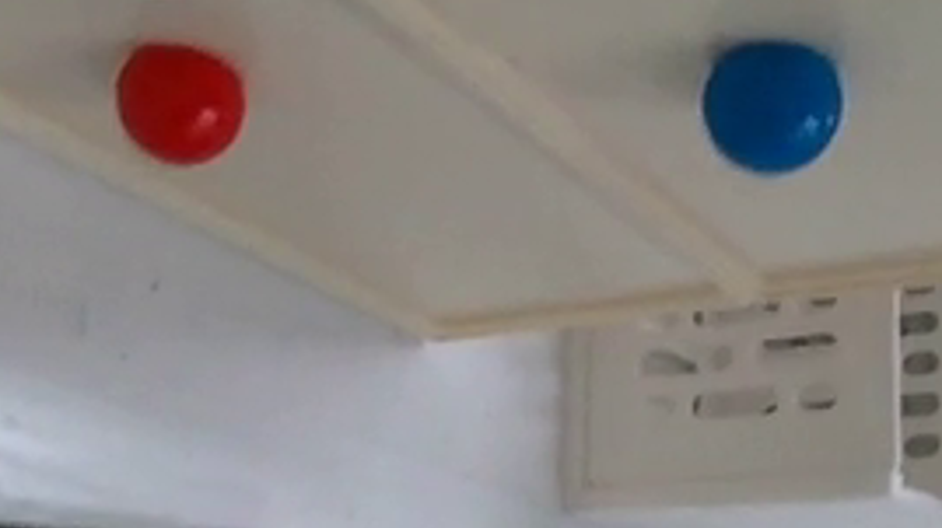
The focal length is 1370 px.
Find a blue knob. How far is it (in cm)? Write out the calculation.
Position in the image: (772, 106)
Endpoints: (702, 108), (845, 108)
Apparent span = 845 - 702 = 143 px
True span ~ 1.9 cm
Distance from the camera = focal length * true span / apparent span = 1370 * 1.9 / 143 = 18.2 cm
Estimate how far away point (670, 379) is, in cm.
35.2
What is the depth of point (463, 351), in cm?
32.9
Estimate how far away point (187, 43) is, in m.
0.196
